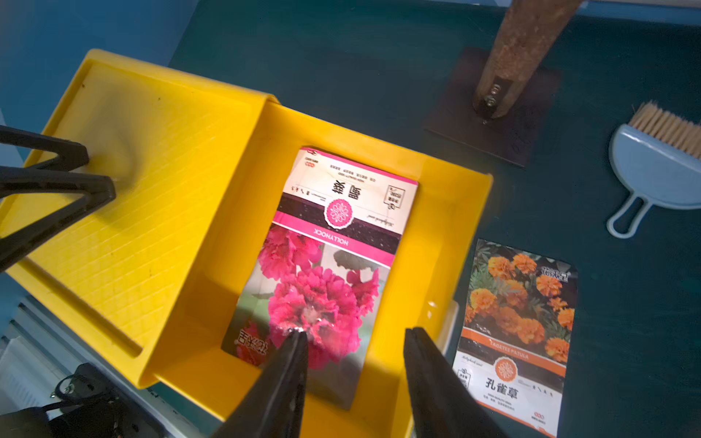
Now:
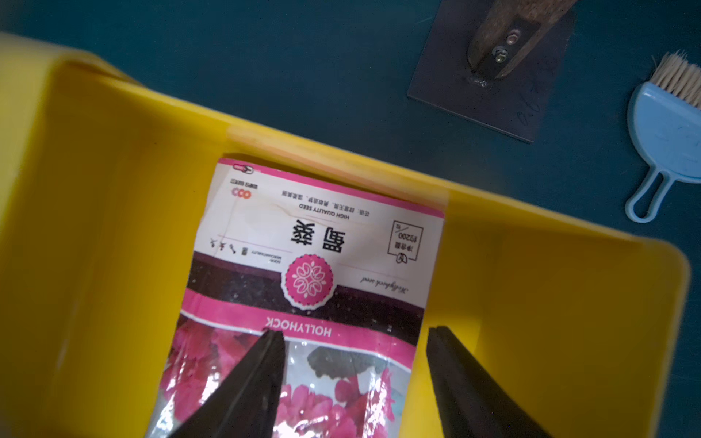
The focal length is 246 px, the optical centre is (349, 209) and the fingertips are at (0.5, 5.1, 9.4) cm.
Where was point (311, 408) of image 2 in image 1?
[332, 282]
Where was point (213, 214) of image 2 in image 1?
[294, 174]
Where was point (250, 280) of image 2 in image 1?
[309, 208]
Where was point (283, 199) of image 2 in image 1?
[330, 169]
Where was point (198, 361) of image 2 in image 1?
[278, 246]
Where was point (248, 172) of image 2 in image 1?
[314, 154]
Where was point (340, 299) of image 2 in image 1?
[355, 226]
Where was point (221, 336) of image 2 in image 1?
[290, 234]
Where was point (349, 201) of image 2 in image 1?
[365, 172]
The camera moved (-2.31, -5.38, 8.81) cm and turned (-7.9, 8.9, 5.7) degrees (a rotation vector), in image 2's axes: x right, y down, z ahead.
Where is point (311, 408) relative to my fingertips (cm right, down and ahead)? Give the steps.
Same point in image 1: (332, 282)
Lens distortion: small
Corrected for the turn = (332, 282) rotated by (7.9, -8.9, -5.7) degrees = (300, 251)
Disparity in y = 251 − 408 = -157 px
Pixels from centre = 251 − 209 = 42 px
Depth = (focal length × move down − pixels from centre × move ahead) / disparity = (246 × (-5.38) − 42 × 8.81) / (-157) = (-1323.48 − 370.02) / (-157) = -1693.5 / (-157) = 10.8 cm
Right of the camera ≈ -1.7 cm
Down from the camera ≈ 8.1 cm
Offset = (right, down, depth) − fingertips = (-1.7, 8.1, 10.8) − (0.5, 5.1, 9.4) = (-2.2, 3.0, 1.4) cm
Between the fingers? no
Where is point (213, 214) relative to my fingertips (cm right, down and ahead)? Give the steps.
Same point in image 1: (294, 174)
Lens distortion: small
Corrected for the turn = (294, 174) rotated by (7.9, -8.9, -5.7) degrees = (244, 144)
Disparity in y = 144 − 214 = -70 px
Pixels from centre = 144 − 209 = -65 px
Depth = (focal length × move down − pixels from centre × move ahead) / disparity = (246 × (-5.38) − (-65) × 8.81) / (-70) = (-1323.48 − (-572.65)) / (-70) = -750.83 / (-70) = 10.7 cm
Right of the camera = (x − centre x) × depth / focal length = (213 − 349) × 10.7 / 246 = -5.9 cm
Down from the camera = (y − centre y) × depth / focal length = (214 − 209) × 10.7 / 246 = 0.2 cm
Offset = (right, down, depth) − fingertips = (-5.9, 0.2, 10.7) − (0.5, 5.1, 9.4) = (-6.4, -4.9, 1.3) cm
Between the fingers? no
